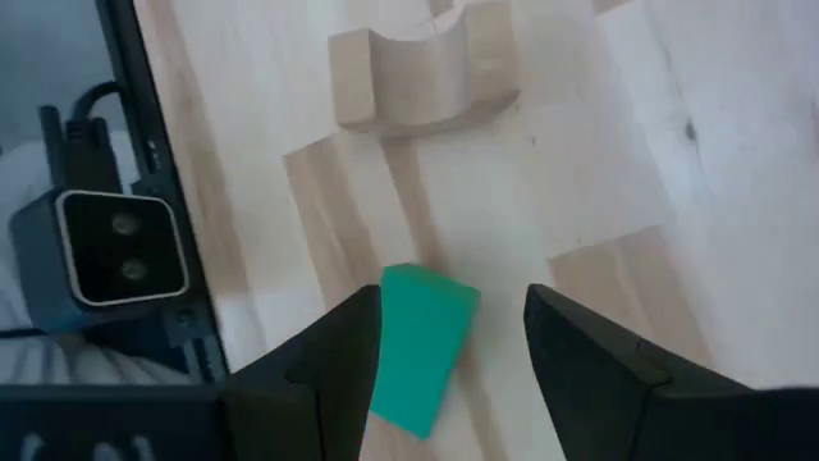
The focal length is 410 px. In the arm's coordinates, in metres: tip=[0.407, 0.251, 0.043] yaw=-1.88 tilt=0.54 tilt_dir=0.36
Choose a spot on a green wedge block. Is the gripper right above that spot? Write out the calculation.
Green wedge block: at (420, 348)
Going straight down, the gripper lands at: (474, 293)
Offset right in the image: about -0.017 m
Offset up in the image: about -0.018 m
Image right, in the arm's axes = (cos(yaw), sin(yaw)) = (cos(-1.88), sin(-1.88)) = (-0.304, -0.953)
Image up, in the arm's axes = (-sin(yaw), cos(yaw)) = (0.953, -0.304)
Move = offset right * image right + offset up * image up = -0.017 * (-0.304, -0.953) + (-0.018) * (0.953, -0.304) = (-0.012, 0.022) m
New position = tip + move = (0.407, 0.251) + (-0.012, 0.022) = (0.395, 0.273) m
Length of the move = sqrt((-0.012)^2 + 0.022^2) = 0.025 m
Lined up (within 0.02 m)? 0.025 >= 0.02, so no
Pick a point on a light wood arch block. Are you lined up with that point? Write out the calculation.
Light wood arch block: at (422, 71)
Going straight down, the gripper lands at: (474, 293)
Offset right in the image: about -0.014 m
Offset up in the image: about 0.071 m
Image right, in the arm's axes = (cos(yaw), sin(yaw)) = (cos(-1.88), sin(-1.88)) = (-0.304, -0.953)
Image up, in the arm's axes = (-sin(yaw), cos(yaw)) = (0.953, -0.304)
Move = offset right * image right + offset up * image up = -0.014 * (-0.304, -0.953) + 0.071 * (0.953, -0.304) = (0.072, -0.008) m
New position = tip + move = (0.407, 0.251) + (0.072, -0.008) = (0.479, 0.243) m
Length of the move = sqrt(0.072^2 + (-0.008)^2) = 0.072 m
Lined up (within 0.02 m)? 0.072 >= 0.02, so no
